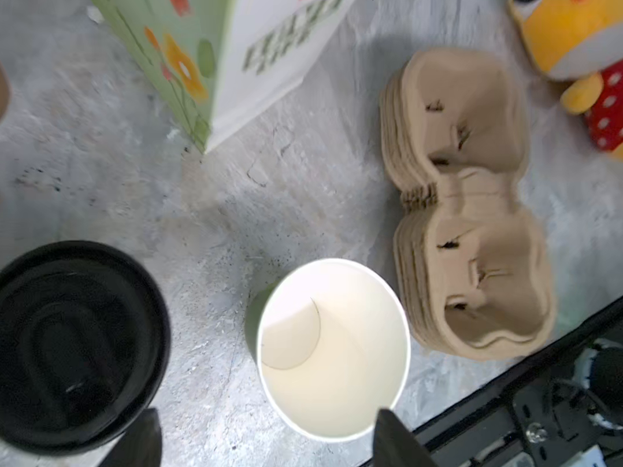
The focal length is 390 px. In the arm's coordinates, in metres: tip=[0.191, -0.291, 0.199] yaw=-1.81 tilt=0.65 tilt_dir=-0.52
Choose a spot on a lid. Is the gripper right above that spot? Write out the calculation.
Lid: at (67, 345)
Going straight down, the gripper lands at: (204, 323)
Gap right in the image ≈ -0.066 m
Gap up in the image ≈ 0.008 m (measured parallel to the ground, though from here the point appears below the landing spot)
Image right, in the arm's axes = (cos(yaw), sin(yaw)) = (cos(-1.81), sin(-1.81)) = (-0.237, -0.972)
Image up, in the arm's axes = (-sin(yaw), cos(yaw)) = (0.972, -0.237)
Move = gap right * image right + gap up * image up = -0.066 * (-0.237, -0.972) + 0.008 * (0.972, -0.237) = (0.023, 0.062) m
New position = tip + move = (0.191, -0.291) + (0.023, 0.062) = (0.214, -0.229) m
Length of the move = sqrt(0.023^2 + 0.062^2) = 0.066 m
Lined up (within 0.02 m)? 0.066 >= 0.02, so no
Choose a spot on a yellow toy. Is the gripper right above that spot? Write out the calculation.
Yellow toy: at (587, 18)
Going straight down, the gripper lands at: (204, 323)
Gap right in the image ≈ 0.334 m
Gap up in the image ≈ 0.245 m
Image right, in the arm's axes = (cos(yaw), sin(yaw)) = (cos(-1.81), sin(-1.81)) = (-0.237, -0.972)
Image up, in the arm's axes = (-sin(yaw), cos(yaw)) = (0.972, -0.237)
Move = gap right * image right + gap up * image up = 0.334 * (-0.237, -0.972) + 0.245 * (0.972, -0.237) = (0.159, -0.383) m
New position = tip + move = (0.191, -0.291) + (0.159, -0.383) = (0.350, -0.674) m
Length of the move = sqrt(0.159^2 + (-0.383)^2) = 0.415 m
Lined up (within 0.02 m)? 0.415 >= 0.02, so no
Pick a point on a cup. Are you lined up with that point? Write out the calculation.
Cup: at (329, 341)
Going straight down, the gripper lands at: (204, 323)
Gap right in the image ≈ 0.093 m
Gap up in the image ≈ -0.013 m
Image right, in the arm's axes = (cos(yaw), sin(yaw)) = (cos(-1.81), sin(-1.81)) = (-0.237, -0.972)
Image up, in the arm's axes = (-sin(yaw), cos(yaw)) = (0.972, -0.237)
Move = gap right * image right + gap up * image up = 0.093 * (-0.237, -0.972) + (-0.013) * (0.972, -0.237) = (-0.035, -0.087) m
New position = tip + move = (0.191, -0.291) + (-0.035, -0.087) = (0.156, -0.378) m
Length of the move = sqrt((-0.035)^2 + (-0.087)^2) = 0.094 m
Lined up (within 0.02 m)? 0.094 >= 0.02, so no
